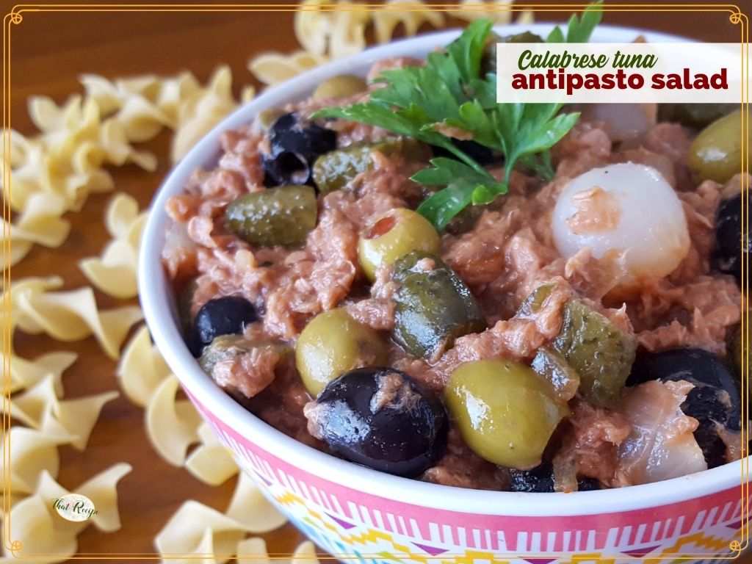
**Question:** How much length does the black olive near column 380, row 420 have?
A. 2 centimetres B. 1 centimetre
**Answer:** A. 2 centimetres

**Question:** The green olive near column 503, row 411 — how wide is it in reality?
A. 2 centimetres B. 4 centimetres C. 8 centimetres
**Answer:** A. 2 centimetres

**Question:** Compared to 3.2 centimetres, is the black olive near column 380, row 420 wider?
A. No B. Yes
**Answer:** A. No

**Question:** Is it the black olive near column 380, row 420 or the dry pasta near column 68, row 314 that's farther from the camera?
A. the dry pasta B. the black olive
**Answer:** A. the dry pasta

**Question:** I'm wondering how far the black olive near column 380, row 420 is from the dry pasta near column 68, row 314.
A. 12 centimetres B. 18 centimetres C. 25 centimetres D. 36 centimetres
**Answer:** A. 12 centimetres

